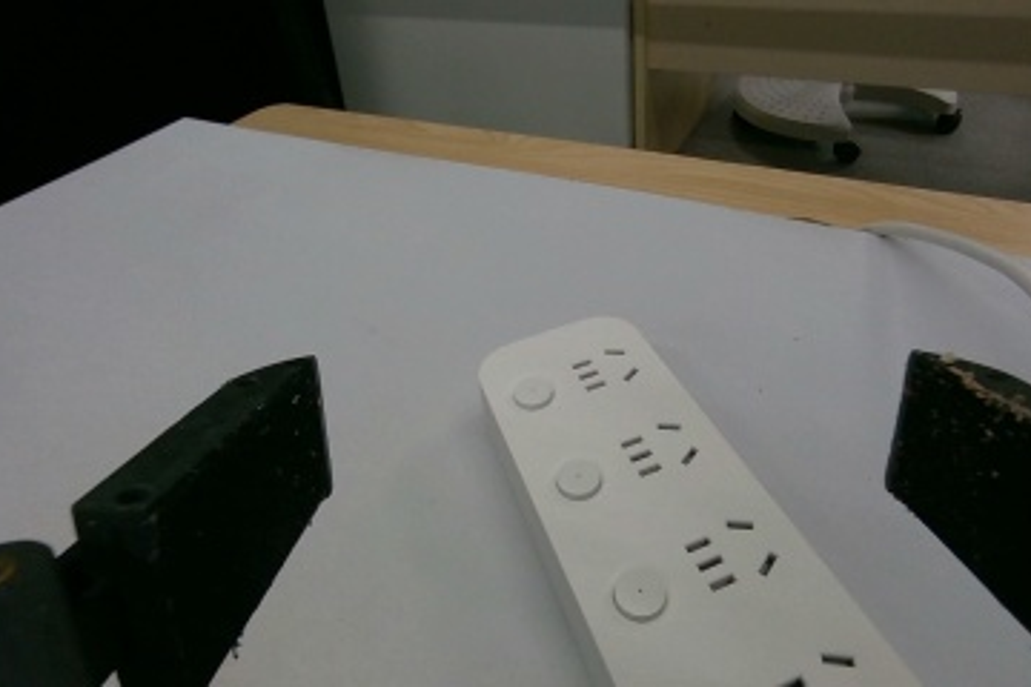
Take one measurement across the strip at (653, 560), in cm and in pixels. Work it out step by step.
Actual size ≈ 7.1 cm
Edges: (573, 625), (756, 478)
Apparent size = √((756 - 573)² + (625 - 478)²) = 235 px
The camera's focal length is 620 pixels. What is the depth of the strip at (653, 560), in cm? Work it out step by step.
Depth = focal length · actual size / apparent size = 620 · 7.1 / 235 = 18.7 cm
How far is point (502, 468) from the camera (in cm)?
24.4
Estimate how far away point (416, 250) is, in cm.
37.0
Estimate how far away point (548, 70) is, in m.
1.41
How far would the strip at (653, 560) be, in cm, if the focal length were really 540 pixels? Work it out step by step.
Depth = focal length · actual size / apparent size = 540 · 7.1 / 235 = 16.3 cm
